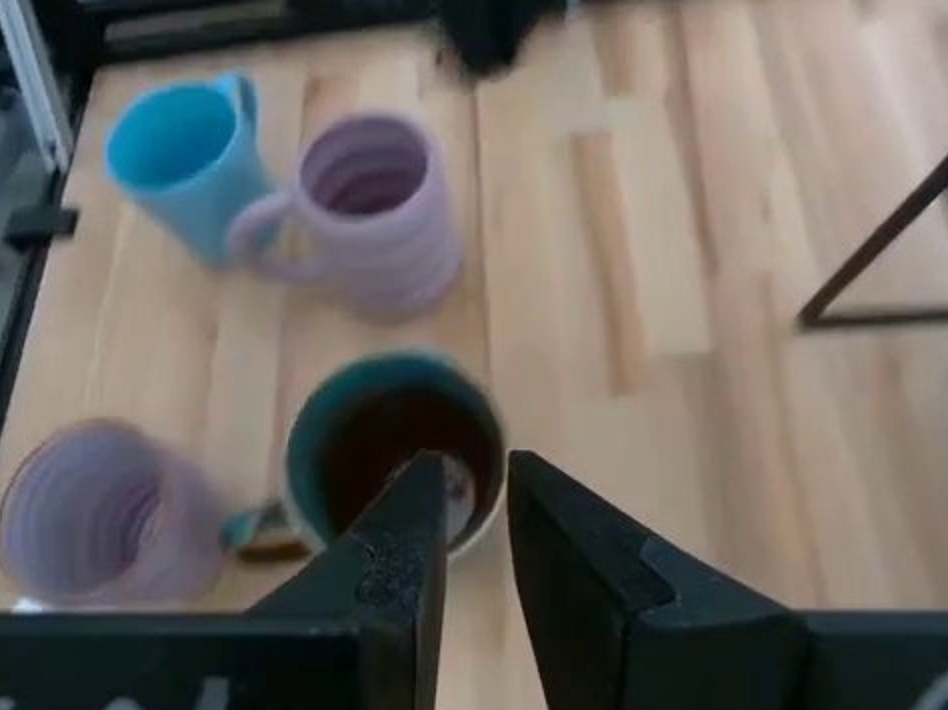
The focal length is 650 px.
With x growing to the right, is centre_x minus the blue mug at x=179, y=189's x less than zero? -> No.
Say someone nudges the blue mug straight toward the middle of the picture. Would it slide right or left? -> Right.
